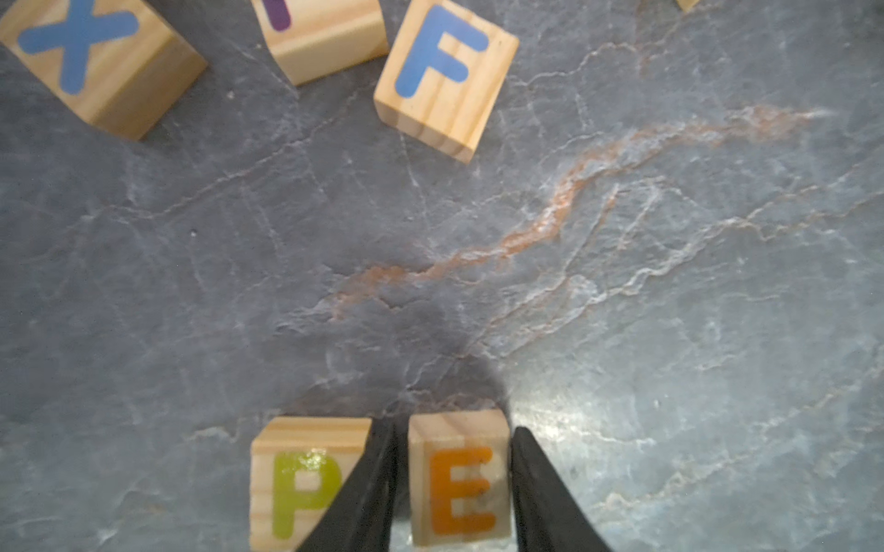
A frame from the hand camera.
**Question:** If the image is covered over from the top downward, is the block at (458, 443) hidden before the plus-sign cube at (102, 50)?
**Answer:** no

**Question:** Taking horizontal pixel position as a number rising toward the right, does the block at (458, 443) score lower than the plus-sign cube at (102, 50)?
**Answer:** no

**Question:** If the image were mirrored left to right before planning, on which side, left or right, would the plus-sign cube at (102, 50) appear?
**Answer:** right

**Question:** If the photo is trimmed a little at a time from the bottom, which of the plus-sign cube at (102, 50) or the block at (458, 443) gets cut off first?
**Answer:** the block

